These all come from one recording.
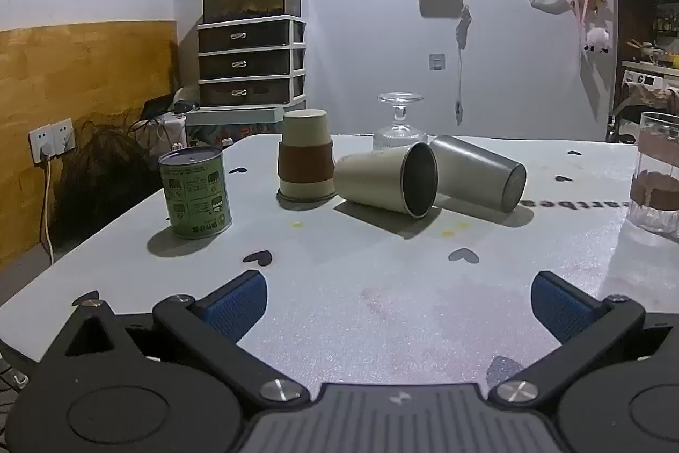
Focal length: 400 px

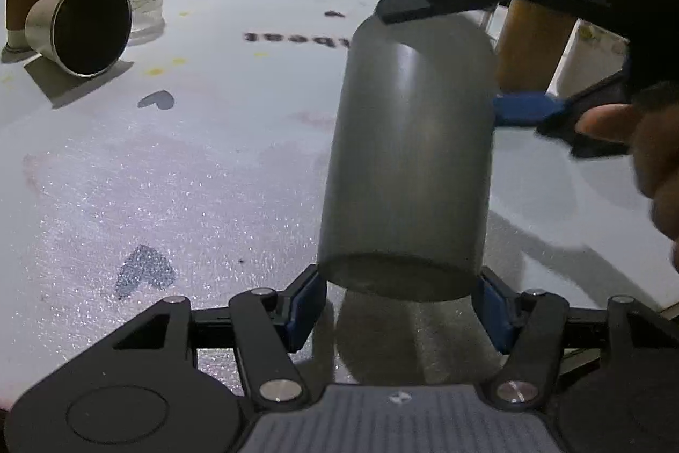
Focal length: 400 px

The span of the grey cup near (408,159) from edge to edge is 5.6 cm.
